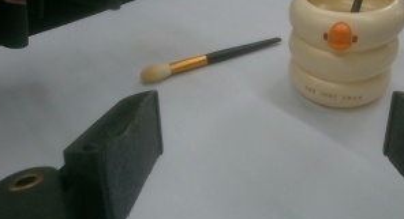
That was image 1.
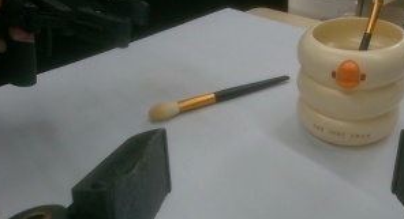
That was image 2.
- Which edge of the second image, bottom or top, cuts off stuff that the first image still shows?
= bottom
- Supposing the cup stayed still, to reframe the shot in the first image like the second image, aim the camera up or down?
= up
